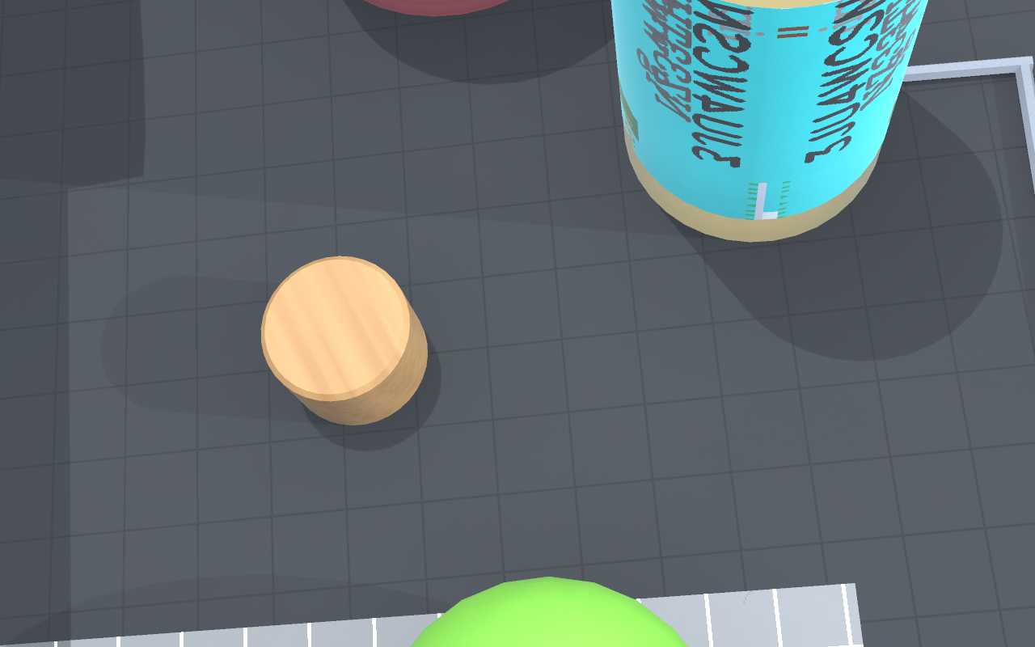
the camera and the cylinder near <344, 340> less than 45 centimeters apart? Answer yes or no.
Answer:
yes
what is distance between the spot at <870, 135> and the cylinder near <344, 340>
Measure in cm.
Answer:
12.7
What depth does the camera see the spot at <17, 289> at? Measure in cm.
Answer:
36.5
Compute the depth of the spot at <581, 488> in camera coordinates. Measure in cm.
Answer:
33.2
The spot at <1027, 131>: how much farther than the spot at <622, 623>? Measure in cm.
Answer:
7.5
